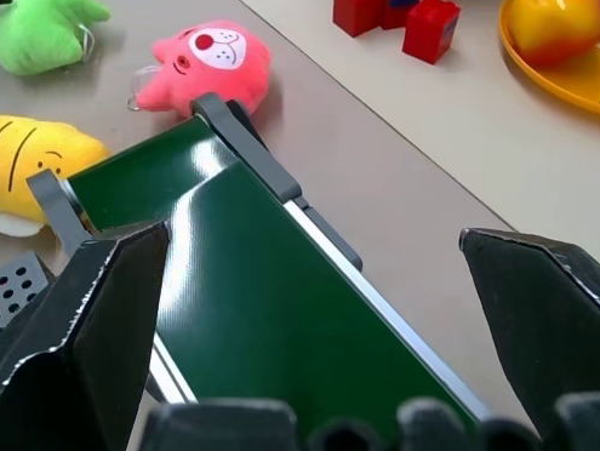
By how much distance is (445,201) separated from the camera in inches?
12.37

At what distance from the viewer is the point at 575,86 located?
0.363 metres

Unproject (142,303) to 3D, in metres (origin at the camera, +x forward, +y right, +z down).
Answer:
(0.083, -0.027, 0.014)

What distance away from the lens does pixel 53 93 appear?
0.371 m

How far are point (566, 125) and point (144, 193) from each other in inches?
11.77

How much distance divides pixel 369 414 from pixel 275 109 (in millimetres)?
246

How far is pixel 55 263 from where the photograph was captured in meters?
0.282

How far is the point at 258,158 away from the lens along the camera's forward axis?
0.794 ft

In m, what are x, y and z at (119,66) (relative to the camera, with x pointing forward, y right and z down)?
(0.392, -0.151, -0.133)

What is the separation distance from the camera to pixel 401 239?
29.8 cm

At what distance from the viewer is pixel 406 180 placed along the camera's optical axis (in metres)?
0.324

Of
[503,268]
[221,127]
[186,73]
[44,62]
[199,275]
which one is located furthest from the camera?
[44,62]

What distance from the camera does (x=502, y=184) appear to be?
1.054 ft

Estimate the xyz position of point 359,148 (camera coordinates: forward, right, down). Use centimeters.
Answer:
(34.0, 4.2, -5.4)

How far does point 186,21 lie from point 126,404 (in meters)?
0.421

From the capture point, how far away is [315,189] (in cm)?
31.9

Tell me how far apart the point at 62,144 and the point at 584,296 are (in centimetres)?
28.6

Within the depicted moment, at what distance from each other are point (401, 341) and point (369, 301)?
0.021m

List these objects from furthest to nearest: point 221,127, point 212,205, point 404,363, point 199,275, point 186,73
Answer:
point 186,73, point 221,127, point 212,205, point 199,275, point 404,363

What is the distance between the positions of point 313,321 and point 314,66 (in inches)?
10.15

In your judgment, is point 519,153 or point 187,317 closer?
point 187,317

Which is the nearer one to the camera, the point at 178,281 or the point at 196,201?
the point at 178,281

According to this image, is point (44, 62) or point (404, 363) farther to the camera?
point (44, 62)
